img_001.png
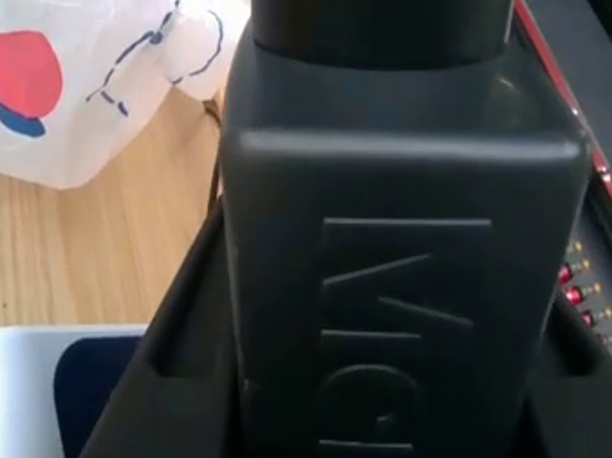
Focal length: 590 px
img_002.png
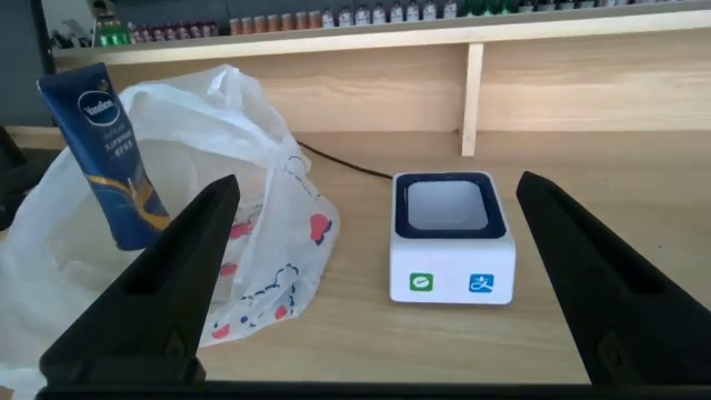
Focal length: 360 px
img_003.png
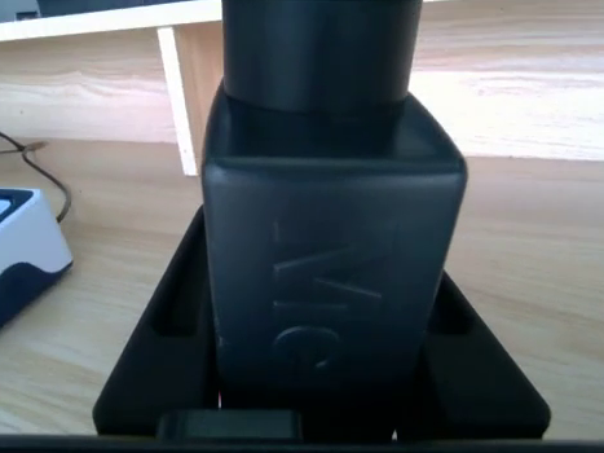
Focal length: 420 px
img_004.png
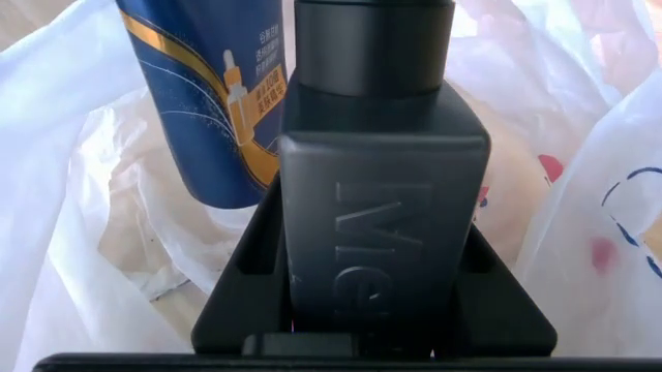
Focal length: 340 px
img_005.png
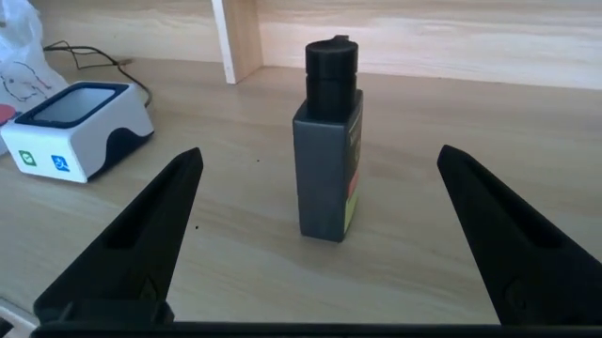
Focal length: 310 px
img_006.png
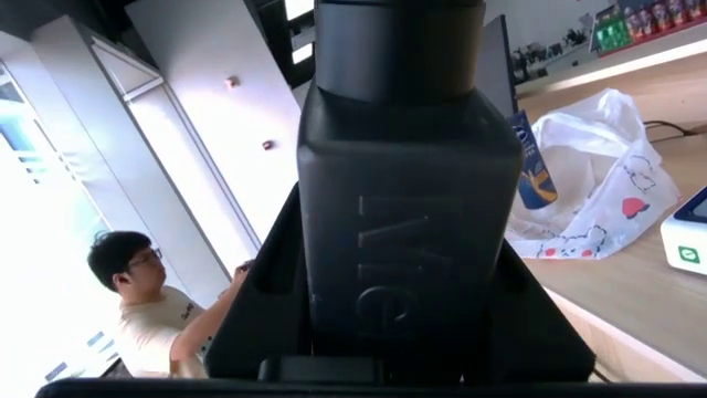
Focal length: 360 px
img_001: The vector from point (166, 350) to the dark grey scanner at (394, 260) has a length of 40 mm.
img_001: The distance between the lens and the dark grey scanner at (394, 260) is 57 mm.
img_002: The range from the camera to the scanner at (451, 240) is 280 mm.
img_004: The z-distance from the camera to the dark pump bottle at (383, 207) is 58 mm.
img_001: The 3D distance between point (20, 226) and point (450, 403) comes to 175 mm.
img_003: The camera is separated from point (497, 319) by 252 mm.
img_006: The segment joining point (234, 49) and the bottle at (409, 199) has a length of 3630 mm.
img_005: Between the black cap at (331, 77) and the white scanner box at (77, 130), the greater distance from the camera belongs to the white scanner box.
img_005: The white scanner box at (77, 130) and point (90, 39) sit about 615 mm from each other.
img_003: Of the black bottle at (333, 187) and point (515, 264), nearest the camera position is the black bottle at (333, 187).
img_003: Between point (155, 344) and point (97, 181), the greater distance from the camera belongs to point (97, 181).
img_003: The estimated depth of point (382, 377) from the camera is 75 mm.
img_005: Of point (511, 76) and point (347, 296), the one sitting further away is point (511, 76).
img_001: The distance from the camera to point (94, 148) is 194 mm.
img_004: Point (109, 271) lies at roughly 145 mm from the camera.
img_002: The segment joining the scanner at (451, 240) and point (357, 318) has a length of 97 mm.
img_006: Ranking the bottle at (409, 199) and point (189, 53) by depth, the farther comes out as point (189, 53).
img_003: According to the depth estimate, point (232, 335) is 68 mm from the camera.
